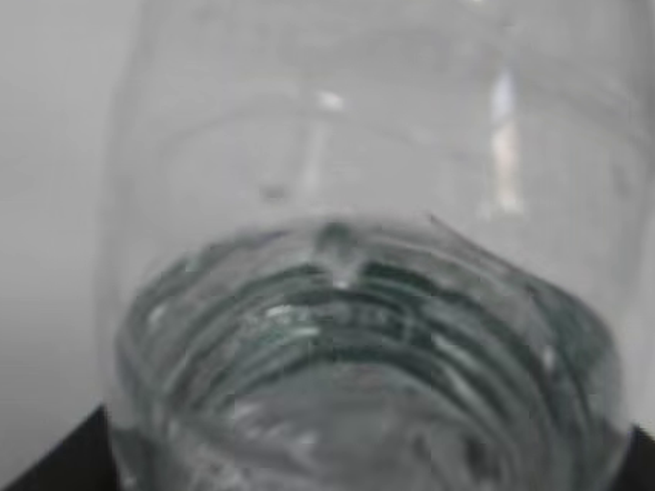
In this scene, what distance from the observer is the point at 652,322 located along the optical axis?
243mm

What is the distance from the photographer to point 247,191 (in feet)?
0.945

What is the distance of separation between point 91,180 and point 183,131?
4.7 centimetres

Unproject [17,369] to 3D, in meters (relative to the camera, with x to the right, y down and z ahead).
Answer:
(-0.086, 0.034, 0.214)

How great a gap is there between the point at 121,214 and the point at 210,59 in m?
0.128

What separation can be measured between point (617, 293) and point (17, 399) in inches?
7.38

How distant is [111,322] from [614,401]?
5.79 inches

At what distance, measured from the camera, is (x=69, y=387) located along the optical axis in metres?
0.210

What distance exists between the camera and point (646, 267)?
26.6 centimetres

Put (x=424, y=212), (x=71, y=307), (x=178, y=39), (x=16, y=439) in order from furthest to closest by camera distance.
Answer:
1. (x=178, y=39)
2. (x=424, y=212)
3. (x=71, y=307)
4. (x=16, y=439)

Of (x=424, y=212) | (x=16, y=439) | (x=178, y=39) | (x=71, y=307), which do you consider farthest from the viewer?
(x=178, y=39)

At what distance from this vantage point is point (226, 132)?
320 mm

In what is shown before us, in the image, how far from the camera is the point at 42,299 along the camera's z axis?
0.778ft

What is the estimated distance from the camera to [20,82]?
357 millimetres

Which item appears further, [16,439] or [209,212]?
[209,212]

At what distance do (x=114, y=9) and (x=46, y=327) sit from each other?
10.54 inches

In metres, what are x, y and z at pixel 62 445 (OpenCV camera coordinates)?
(-0.032, 0.024, 0.094)

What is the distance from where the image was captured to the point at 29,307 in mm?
234

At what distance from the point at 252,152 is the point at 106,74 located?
0.353 feet

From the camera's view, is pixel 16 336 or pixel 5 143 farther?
pixel 5 143

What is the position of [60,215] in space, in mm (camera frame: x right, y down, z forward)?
(-96, -11, 273)

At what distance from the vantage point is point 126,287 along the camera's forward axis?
0.793 feet

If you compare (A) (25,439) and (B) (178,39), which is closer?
(A) (25,439)
